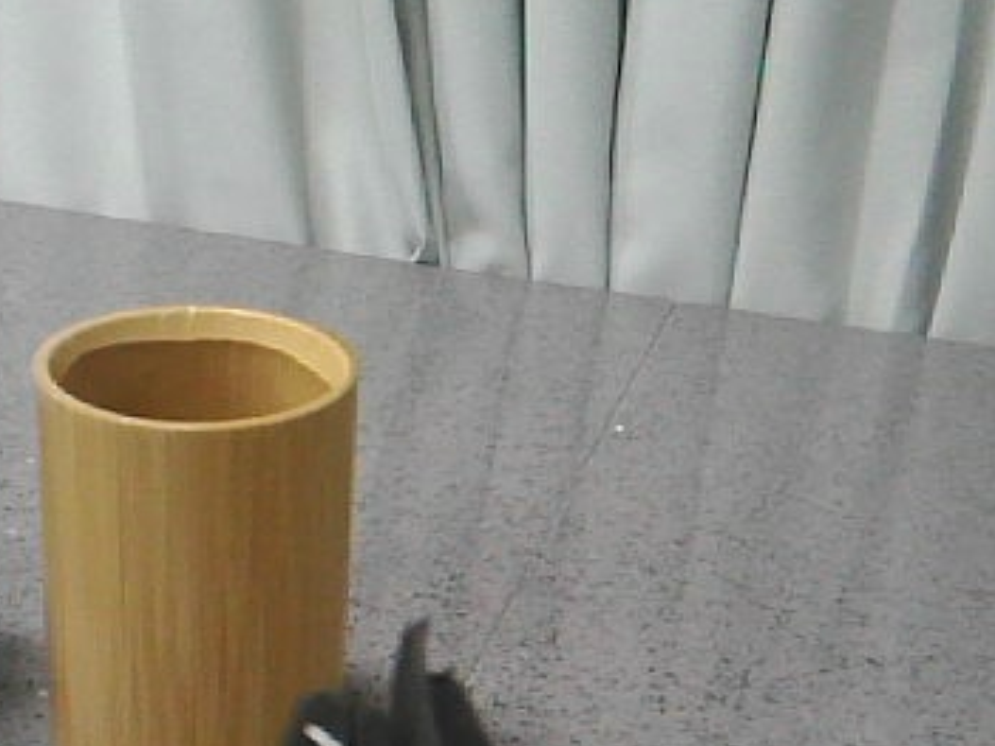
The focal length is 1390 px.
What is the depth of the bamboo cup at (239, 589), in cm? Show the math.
Real span ~ 7.6 cm
Endpoints: (46, 589), (347, 589)
Apparent span = 347 - 46 = 301 px
Depth = focal length * real span / apparent span = 1390 * 7.6 / 301 = 35.1 cm
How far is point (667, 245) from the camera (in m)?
0.813
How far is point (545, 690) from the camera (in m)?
0.452
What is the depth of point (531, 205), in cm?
83.6
